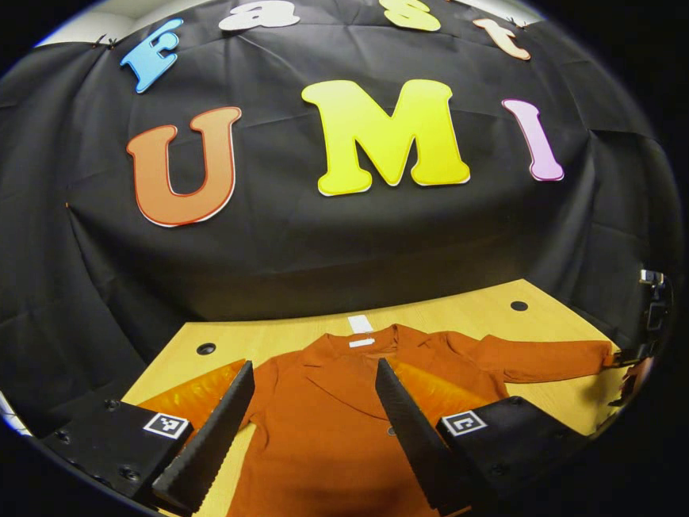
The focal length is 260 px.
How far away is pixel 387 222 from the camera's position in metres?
0.522

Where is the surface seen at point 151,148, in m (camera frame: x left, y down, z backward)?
(0.446, -0.301, -0.416)

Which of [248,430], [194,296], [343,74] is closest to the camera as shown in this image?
[248,430]

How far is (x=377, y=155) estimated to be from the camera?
18.55 inches

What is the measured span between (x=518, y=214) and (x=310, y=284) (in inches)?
22.33

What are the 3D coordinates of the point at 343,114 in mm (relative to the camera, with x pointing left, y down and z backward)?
(-7, -332, -440)

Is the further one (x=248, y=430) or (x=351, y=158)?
(x=351, y=158)

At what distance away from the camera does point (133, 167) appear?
16.55 inches

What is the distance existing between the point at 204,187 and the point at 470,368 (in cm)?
68.3

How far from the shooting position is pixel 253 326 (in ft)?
2.028

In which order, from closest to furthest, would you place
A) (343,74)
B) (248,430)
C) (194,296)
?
(248,430) < (343,74) < (194,296)

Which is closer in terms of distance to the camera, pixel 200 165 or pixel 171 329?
pixel 200 165

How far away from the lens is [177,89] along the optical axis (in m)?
0.378

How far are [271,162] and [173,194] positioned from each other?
24.3 centimetres

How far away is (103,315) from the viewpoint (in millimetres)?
464

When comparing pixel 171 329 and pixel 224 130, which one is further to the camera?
pixel 171 329

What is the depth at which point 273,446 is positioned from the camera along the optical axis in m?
0.250

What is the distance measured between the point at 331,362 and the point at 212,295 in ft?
1.144

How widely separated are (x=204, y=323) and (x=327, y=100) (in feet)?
2.382

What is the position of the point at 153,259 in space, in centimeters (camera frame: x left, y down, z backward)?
(46.8, 0.3, -49.6)

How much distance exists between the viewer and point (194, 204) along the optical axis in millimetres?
471

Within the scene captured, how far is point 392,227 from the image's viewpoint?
529 mm

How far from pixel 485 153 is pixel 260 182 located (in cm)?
50.3
